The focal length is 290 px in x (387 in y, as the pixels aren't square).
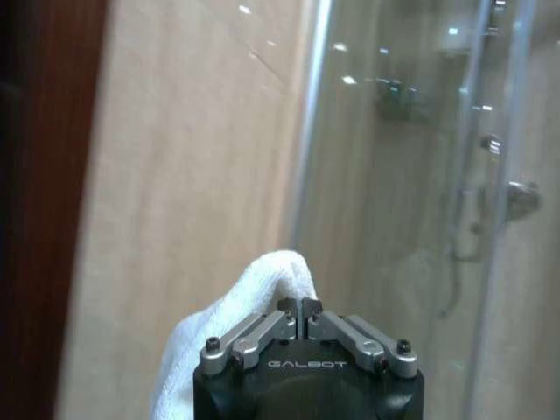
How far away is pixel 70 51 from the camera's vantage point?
0.342 metres

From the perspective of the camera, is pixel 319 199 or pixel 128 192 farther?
pixel 319 199

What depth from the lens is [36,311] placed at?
35.1cm

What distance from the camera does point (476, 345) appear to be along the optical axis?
57.6cm

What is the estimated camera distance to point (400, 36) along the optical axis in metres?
0.724

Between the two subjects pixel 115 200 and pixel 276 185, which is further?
pixel 276 185

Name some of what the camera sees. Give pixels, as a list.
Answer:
- towel [203,327]

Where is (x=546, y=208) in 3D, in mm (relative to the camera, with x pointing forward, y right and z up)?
(668, 620, 12)

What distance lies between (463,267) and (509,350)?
28.0 cm

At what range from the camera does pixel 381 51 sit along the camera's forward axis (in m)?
0.741

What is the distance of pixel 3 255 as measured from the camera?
0.328m

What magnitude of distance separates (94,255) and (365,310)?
1.824ft

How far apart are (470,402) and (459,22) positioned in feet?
2.039

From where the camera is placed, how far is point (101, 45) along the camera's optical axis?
0.364 meters

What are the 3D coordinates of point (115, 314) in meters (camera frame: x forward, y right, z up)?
(0.430, -0.256, -0.113)

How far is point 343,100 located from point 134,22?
0.523 metres

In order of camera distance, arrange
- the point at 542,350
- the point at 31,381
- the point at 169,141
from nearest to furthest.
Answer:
1. the point at 31,381
2. the point at 169,141
3. the point at 542,350

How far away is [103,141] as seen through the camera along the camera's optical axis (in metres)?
0.383
